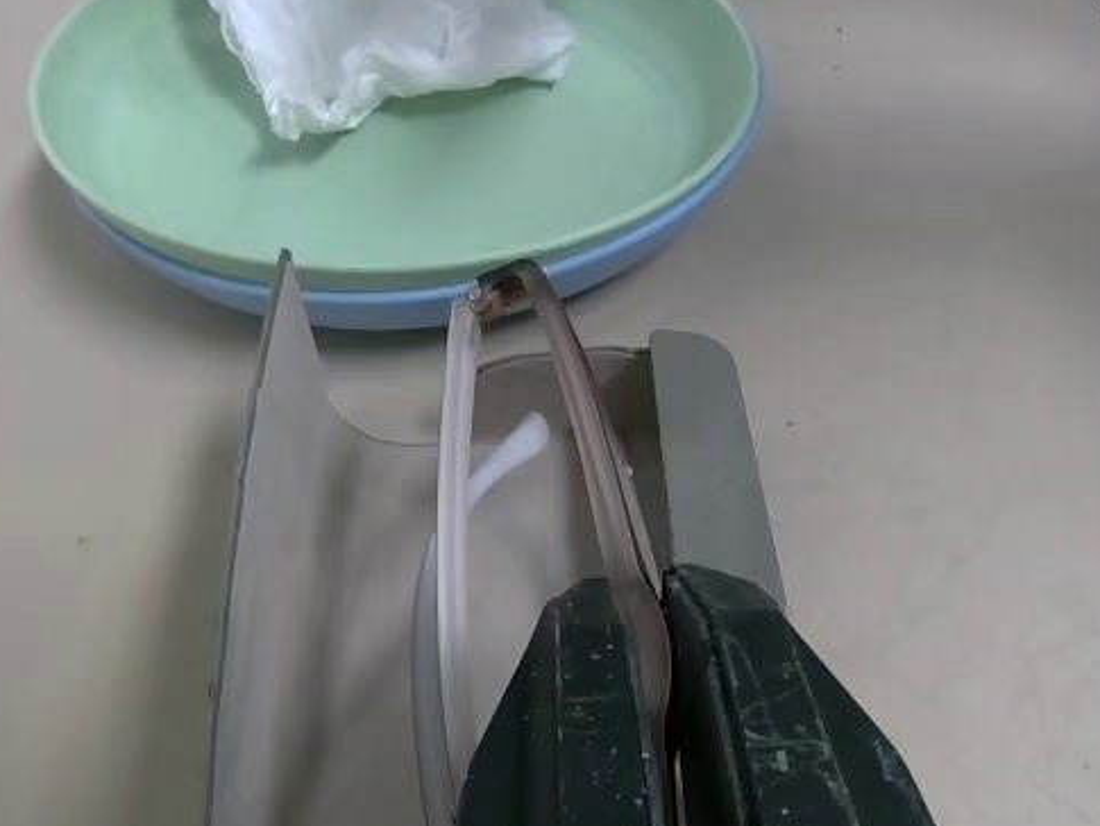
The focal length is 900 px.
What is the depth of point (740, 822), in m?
0.063
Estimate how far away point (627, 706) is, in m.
0.072
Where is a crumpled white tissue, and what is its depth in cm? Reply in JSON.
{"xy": [377, 30], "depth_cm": 25.6}
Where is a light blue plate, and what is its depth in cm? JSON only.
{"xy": [391, 298], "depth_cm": 18.6}
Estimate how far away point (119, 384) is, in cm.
19.9
